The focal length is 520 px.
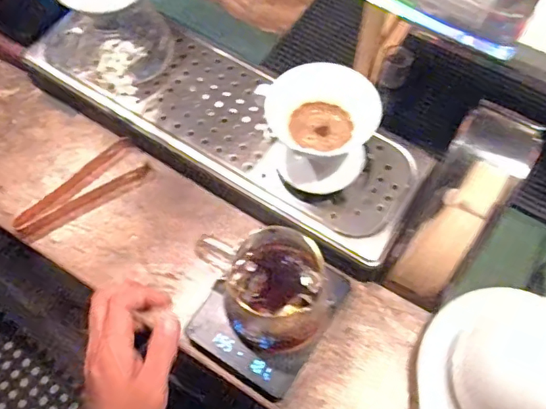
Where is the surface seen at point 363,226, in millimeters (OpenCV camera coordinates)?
(101, 24, 572)

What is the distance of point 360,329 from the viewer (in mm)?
564

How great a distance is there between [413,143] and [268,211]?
205mm

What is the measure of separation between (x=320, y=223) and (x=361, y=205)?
0.169 feet

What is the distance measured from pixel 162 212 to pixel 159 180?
0.133 ft

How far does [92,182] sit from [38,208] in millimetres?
67

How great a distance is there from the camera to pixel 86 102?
2.182 feet

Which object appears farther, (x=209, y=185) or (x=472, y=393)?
(x=209, y=185)

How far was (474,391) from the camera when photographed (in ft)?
1.518

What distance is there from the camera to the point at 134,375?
16.69 inches

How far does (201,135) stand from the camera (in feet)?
2.054

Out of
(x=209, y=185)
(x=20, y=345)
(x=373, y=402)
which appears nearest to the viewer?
(x=373, y=402)

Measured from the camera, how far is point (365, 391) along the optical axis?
0.539 meters

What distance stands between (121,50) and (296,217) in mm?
316

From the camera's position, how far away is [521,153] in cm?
47.8

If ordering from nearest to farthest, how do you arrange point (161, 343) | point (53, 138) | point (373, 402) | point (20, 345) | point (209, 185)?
point (161, 343) < point (373, 402) < point (209, 185) < point (53, 138) < point (20, 345)

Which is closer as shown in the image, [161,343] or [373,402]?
[161,343]

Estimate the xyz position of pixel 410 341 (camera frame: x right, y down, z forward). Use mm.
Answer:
(148, 147, 552)

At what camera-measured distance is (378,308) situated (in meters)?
0.574

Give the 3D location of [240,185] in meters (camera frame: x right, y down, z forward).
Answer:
(-0.038, -0.022, 0.600)

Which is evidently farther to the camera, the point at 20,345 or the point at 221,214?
the point at 20,345

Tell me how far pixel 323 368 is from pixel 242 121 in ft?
1.001

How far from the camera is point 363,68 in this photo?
579 millimetres
